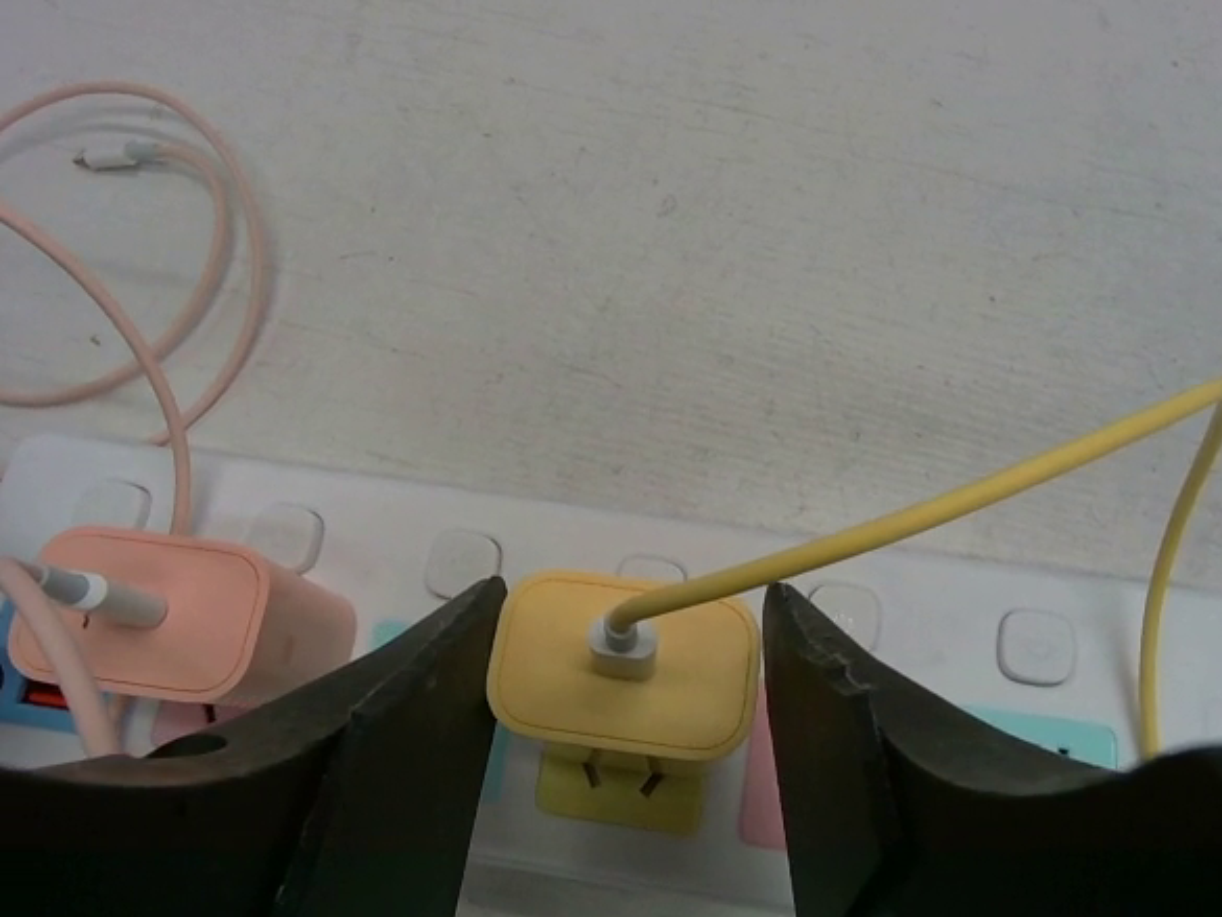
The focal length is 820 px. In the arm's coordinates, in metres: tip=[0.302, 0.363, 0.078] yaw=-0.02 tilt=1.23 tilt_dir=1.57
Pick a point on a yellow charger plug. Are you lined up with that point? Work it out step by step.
Yellow charger plug: at (633, 721)
Going straight down, the gripper lands at: (634, 604)
Gap right in the image ≈ 0.002 m
Gap up in the image ≈ -0.022 m
Image right, in the arm's axes = (cos(yaw), sin(yaw)) = (cos(-0.02), sin(-0.02)) = (1.000, -0.020)
Image up, in the arm's axes = (-sin(yaw), cos(yaw)) = (0.020, 1.000)
Move = gap right * image right + gap up * image up = 0.002 * (1.000, -0.020) + (-0.022) * (0.020, 1.000) = (0.002, -0.022) m
Target = tip + move = (0.302, 0.363) + (0.002, -0.022) = (0.304, 0.341) m
Length of the move = sqrt(0.002^2 + (-0.022)^2) = 0.022 m
Lined up (within 0.02 m)? 0.022 >= 0.02, so no
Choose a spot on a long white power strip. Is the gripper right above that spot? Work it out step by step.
Long white power strip: at (1024, 646)
Going straight down, the gripper lands at: (634, 604)
Gap right in the image ≈ 0.081 m
Gap up in the image ≈ -0.002 m
Image right, in the arm's axes = (cos(yaw), sin(yaw)) = (cos(-0.02), sin(-0.02)) = (1.000, -0.020)
Image up, in the arm's axes = (-sin(yaw), cos(yaw)) = (0.020, 1.000)
Move = gap right * image right + gap up * image up = 0.081 * (1.000, -0.020) + (-0.002) * (0.020, 1.000) = (0.081, -0.004) m
Target = tip + move = (0.302, 0.363) + (0.081, -0.004) = (0.383, 0.359) m
Length of the move = sqrt(0.081^2 + (-0.004)^2) = 0.081 m
Lined up (within 0.02 m)? 0.081 >= 0.02, so no
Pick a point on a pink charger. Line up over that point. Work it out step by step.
Pink charger: at (247, 631)
Going straight down, the gripper lands at: (634, 604)
Gap right in the image ≈ -0.063 m
Gap up in the image ≈ -0.008 m
Image right, in the arm's axes = (cos(yaw), sin(yaw)) = (cos(-0.02), sin(-0.02)) = (1.000, -0.020)
Image up, in the arm's axes = (-sin(yaw), cos(yaw)) = (0.020, 1.000)
Move = gap right * image right + gap up * image up = -0.063 * (1.000, -0.020) + (-0.008) * (0.020, 1.000) = (-0.063, -0.007) m
Target = tip + move = (0.302, 0.363) + (-0.063, -0.007) = (0.239, 0.356) m
Length of the move = sqrt((-0.063)^2 + (-0.007)^2) = 0.063 m
Lined up already (within 0.02 m)? 0.063 >= 0.02, so no
